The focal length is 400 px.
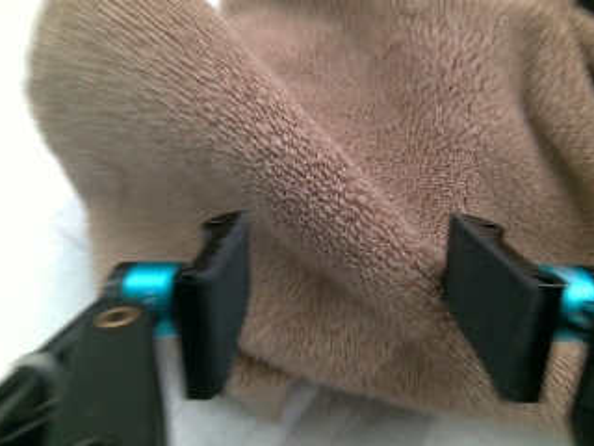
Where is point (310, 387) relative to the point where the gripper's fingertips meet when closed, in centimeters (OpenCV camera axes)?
(-0.8, 5.0, 2.8)

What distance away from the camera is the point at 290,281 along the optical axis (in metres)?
0.10

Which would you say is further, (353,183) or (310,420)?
(310,420)

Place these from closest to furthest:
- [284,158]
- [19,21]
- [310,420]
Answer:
[284,158], [310,420], [19,21]

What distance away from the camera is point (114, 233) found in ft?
0.44

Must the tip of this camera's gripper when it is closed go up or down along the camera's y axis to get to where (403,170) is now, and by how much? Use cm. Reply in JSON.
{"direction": "up", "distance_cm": 2.7}

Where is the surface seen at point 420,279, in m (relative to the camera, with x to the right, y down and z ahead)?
(0.030, 0.014, 0.097)

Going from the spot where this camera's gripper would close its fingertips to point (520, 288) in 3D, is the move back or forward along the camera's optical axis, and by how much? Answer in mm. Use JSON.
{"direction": "back", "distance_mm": 44}

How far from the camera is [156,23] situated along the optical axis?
0.09 meters

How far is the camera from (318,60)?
0.572 ft

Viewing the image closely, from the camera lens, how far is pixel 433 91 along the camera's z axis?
161 mm

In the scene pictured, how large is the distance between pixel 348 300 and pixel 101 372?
6.2cm

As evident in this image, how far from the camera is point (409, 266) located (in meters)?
0.10

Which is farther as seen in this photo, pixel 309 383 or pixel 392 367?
pixel 309 383

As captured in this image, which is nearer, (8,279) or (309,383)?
(309,383)

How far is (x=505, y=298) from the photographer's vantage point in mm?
72

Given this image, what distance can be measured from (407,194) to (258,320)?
71 millimetres

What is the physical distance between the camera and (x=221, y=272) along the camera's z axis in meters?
0.08

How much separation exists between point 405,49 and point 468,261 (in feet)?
0.37

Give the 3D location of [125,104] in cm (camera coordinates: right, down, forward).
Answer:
(-3.9, -2.7, 9.2)

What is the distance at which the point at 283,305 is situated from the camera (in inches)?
4.14

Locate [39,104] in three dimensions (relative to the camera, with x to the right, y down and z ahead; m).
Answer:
(-0.064, -0.030, 0.102)

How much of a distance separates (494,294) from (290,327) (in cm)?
5.1

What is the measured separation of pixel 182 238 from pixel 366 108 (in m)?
0.09

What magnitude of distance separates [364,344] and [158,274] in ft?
0.18

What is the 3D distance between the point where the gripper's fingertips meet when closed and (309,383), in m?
0.06

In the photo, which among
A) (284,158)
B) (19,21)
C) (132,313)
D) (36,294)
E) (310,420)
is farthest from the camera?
(19,21)
